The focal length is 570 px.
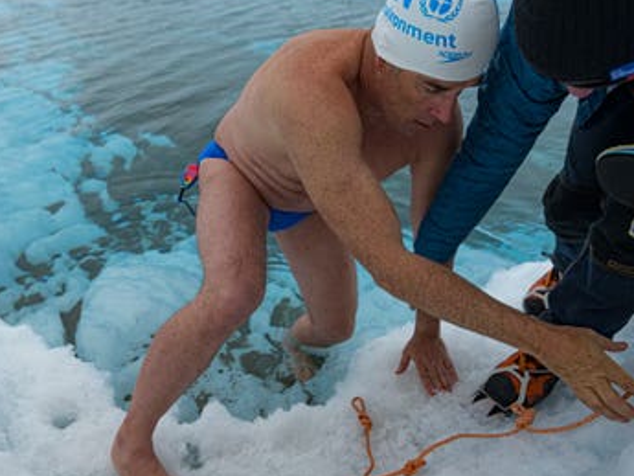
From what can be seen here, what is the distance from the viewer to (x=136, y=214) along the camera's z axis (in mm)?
3343

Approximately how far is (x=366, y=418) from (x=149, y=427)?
64cm

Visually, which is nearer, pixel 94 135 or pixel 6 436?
pixel 6 436

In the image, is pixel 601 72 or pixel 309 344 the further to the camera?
pixel 309 344

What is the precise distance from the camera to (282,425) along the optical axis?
1829 millimetres

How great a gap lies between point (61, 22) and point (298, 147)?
31.3 feet

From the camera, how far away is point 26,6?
11358 millimetres

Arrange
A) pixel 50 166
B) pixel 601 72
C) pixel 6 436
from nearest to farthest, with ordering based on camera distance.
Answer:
pixel 601 72 < pixel 6 436 < pixel 50 166

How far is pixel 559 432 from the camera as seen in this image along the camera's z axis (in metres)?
1.40

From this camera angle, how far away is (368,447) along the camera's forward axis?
5.13 ft

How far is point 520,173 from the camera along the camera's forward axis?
3.93 metres

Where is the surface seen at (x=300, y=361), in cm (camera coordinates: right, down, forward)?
(-8, 52, 238)

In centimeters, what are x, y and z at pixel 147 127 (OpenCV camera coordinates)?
(-137, -89, 451)

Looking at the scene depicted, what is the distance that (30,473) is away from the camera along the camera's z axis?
149cm

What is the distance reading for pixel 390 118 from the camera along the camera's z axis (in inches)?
68.6

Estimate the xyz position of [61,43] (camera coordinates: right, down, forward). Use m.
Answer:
(-3.56, -2.71, 7.67)

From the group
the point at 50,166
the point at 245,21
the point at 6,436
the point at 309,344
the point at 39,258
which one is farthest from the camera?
the point at 245,21

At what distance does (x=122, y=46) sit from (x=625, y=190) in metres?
7.25

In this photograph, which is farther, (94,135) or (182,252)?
(94,135)

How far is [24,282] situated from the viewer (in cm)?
270

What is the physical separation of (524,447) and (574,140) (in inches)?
35.7

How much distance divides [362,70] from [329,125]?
1.34ft

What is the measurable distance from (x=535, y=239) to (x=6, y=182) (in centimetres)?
336
